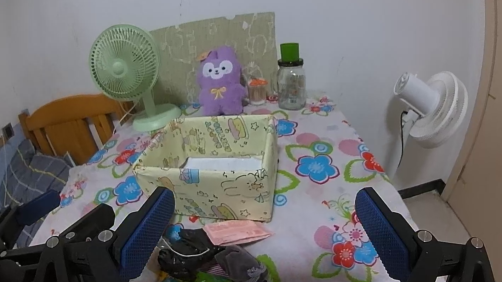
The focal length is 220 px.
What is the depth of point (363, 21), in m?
0.636
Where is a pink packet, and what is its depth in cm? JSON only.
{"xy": [231, 231], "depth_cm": 24.1}
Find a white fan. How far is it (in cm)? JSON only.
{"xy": [438, 102], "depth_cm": 55.2}
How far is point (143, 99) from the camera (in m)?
0.605
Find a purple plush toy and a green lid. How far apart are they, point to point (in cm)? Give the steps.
Purple plush toy: pixel (222, 94), depth ≈ 60.0 cm
Green lid: pixel (288, 49), depth ≈ 55.2 cm
Difference in the image plane ≈ 21.5 cm
Depth difference = 60.0 - 55.2 = 4.8 cm
Total distance = √(difference in the image plane² + depth difference²) = √(21.5² + 4.8²) = 22.0 cm
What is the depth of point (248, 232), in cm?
24.9
